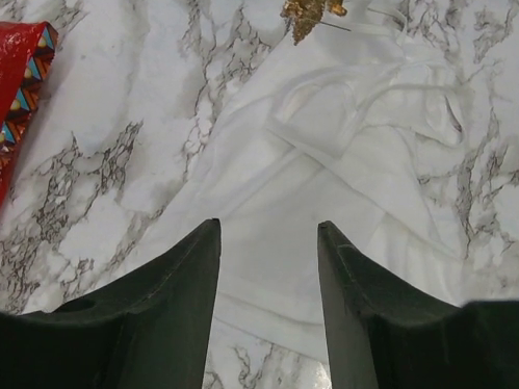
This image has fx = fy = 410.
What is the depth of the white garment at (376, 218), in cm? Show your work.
True size ≈ 26.4 cm
Endpoints: (222, 111), (463, 278)
Size in pixels = √((463 − 222)² + (278 − 111)²) = 293 px
Depth = focal length × true size / size in pixels = 410 × 26.4 / 293 = 36.9 cm
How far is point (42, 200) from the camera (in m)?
0.329
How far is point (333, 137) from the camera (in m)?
0.343
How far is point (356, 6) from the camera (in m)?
0.422
